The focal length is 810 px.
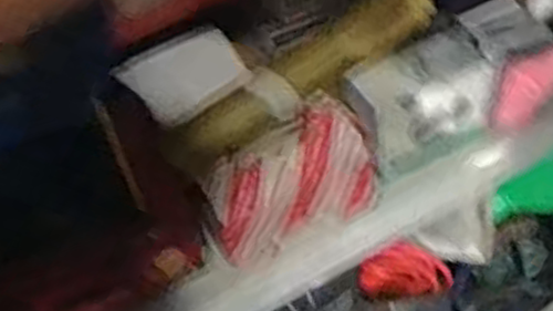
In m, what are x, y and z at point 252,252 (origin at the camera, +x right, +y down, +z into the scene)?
(-0.018, 0.080, 0.677)

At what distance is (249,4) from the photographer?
28.90 inches

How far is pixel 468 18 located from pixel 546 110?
0.466 feet

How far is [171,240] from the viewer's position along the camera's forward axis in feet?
2.048

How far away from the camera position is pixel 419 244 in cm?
103.9

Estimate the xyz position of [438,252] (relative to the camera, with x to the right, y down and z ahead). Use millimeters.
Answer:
(211, 126, 1042)

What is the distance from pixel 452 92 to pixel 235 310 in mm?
261

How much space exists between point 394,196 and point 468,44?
0.149m

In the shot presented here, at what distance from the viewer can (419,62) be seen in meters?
0.671

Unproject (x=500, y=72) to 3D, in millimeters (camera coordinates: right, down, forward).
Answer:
(196, -73, 694)

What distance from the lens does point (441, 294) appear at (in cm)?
112.9

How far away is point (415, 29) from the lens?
66.7 centimetres

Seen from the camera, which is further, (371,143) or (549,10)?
(549,10)

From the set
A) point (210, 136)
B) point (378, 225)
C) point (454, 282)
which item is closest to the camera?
point (210, 136)

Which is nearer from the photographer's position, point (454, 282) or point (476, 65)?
point (476, 65)

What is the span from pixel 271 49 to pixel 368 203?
171 mm

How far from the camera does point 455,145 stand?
0.724m

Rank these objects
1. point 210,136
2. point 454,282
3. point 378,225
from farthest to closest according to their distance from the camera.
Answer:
point 454,282
point 378,225
point 210,136

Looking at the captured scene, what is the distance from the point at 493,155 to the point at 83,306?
0.384 m

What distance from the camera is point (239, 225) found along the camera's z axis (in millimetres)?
656

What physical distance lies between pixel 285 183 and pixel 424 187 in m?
0.146

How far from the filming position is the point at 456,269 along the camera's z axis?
1.133 meters

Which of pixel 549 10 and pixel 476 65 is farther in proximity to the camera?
pixel 549 10
